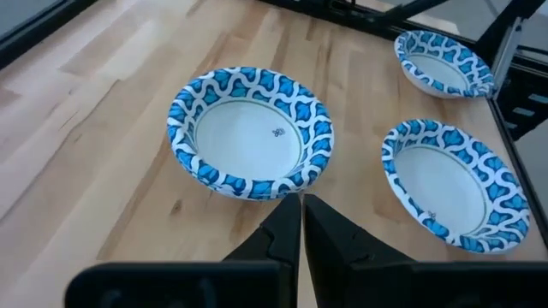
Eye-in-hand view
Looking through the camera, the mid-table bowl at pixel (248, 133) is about 34.6 centimetres away.
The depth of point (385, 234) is 31.5 centimetres.
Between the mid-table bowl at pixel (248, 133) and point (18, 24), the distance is 35.5 centimetres.
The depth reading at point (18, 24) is 37.7 centimetres.
